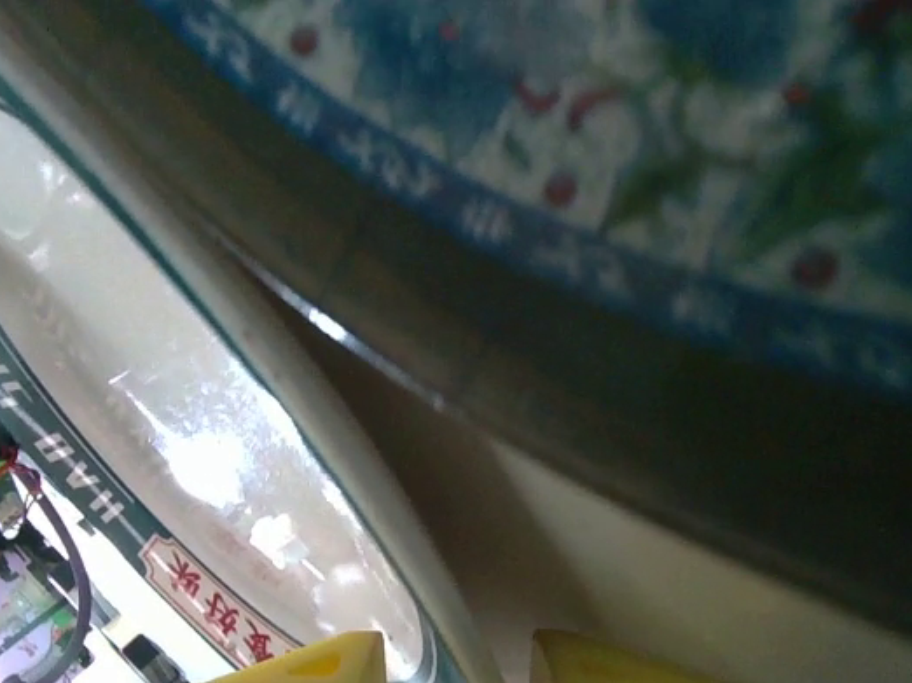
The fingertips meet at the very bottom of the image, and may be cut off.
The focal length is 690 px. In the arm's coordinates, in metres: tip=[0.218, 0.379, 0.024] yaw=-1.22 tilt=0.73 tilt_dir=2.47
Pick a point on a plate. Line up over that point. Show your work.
Plate: at (198, 439)
Going straight down, the gripper lands at: (458, 662)
Offset right in the image ≈ -0.076 m
Offset up in the image ≈ -0.016 m (measured in the arm's xy plane; from this camera angle, the point appears above the landing spot)
Image right, in the arm's axes = (cos(yaw), sin(yaw)) = (cos(-1.22), sin(-1.22)) = (0.344, -0.939)
Image up, in the arm's axes = (-sin(yaw), cos(yaw)) = (0.939, 0.344)
Move = offset right × image right + offset up × image up = -0.076 × (0.344, -0.939) + (-0.016) × (0.939, 0.344) = (-0.041, 0.066) m
New position = tip + move = (0.218, 0.379) + (-0.041, 0.066) = (0.177, 0.445) m
Length of the move = √((-0.041)² + 0.066²) = 0.078 m
Lined up before the move (within 0.02 m)? 0.078 ≥ 0.02, so no
